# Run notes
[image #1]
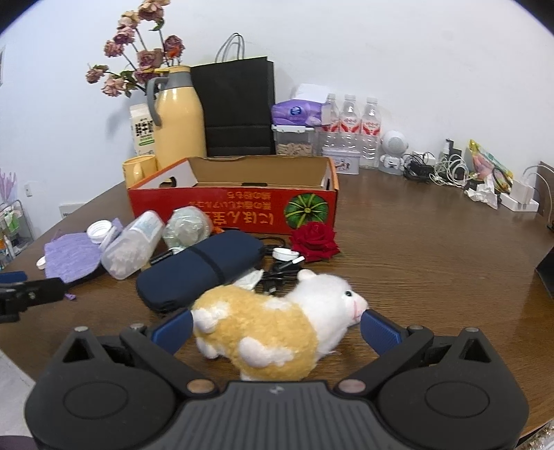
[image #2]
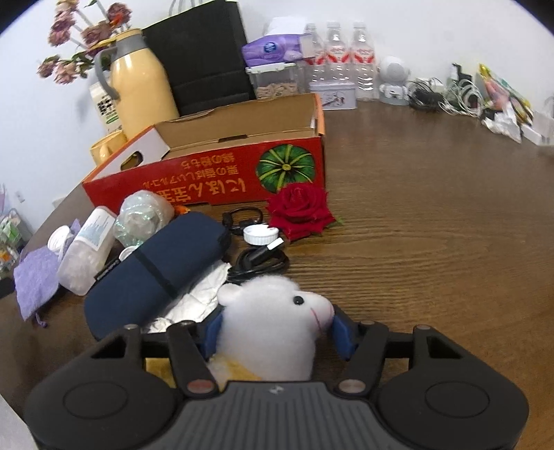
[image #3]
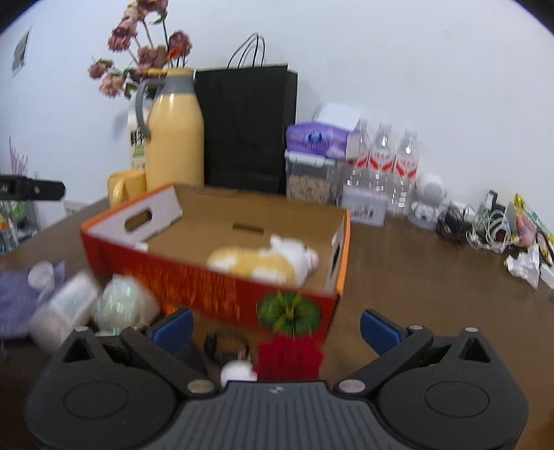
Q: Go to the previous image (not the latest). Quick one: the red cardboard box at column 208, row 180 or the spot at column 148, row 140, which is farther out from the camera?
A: the spot at column 148, row 140
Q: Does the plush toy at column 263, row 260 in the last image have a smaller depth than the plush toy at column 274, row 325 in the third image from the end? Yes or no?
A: no
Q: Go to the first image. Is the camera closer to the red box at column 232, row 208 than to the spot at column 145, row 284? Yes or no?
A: no
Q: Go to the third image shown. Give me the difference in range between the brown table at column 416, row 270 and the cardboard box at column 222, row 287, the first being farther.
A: approx. 6.0 inches
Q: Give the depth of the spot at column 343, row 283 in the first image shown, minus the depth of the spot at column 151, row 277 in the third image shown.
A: -1.8 inches
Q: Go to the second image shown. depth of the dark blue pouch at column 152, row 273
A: approx. 6.8 inches
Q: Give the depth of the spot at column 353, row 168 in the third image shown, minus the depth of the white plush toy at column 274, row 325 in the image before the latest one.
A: 18.3 inches
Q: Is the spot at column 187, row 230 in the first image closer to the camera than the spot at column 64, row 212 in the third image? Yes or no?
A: yes
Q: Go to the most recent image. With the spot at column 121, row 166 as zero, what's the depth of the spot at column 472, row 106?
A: approx. -15.0 inches
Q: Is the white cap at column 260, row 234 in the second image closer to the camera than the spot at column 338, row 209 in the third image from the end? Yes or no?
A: yes
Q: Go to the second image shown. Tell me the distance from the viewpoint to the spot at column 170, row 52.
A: approx. 17.9 inches
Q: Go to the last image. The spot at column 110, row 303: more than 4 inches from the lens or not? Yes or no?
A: yes
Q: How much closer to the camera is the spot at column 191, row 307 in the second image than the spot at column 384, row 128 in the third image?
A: 14.0 inches
